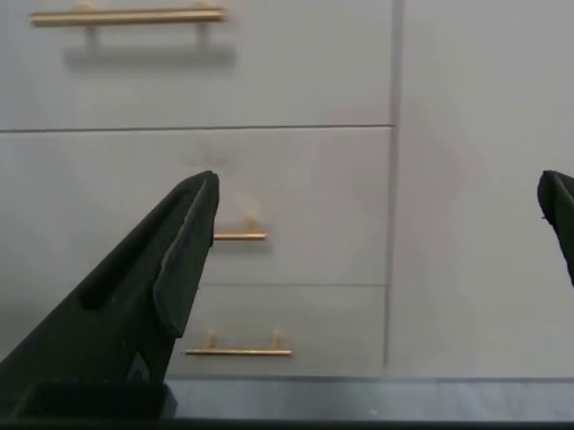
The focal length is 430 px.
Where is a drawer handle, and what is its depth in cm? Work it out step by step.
Pixel: (83, 16)
Endpoints: (30, 16), (224, 11)
Apparent span = sqrt((224 - 30)**2 + (16 - 11)**2) = 194 px
Physical span ~ 14.9 cm
Depth = focal length * physical span / apparent span = 430 * 14.9 / 194 = 33.0 cm
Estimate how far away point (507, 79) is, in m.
0.376
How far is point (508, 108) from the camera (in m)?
0.395
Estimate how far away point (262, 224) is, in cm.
49.1
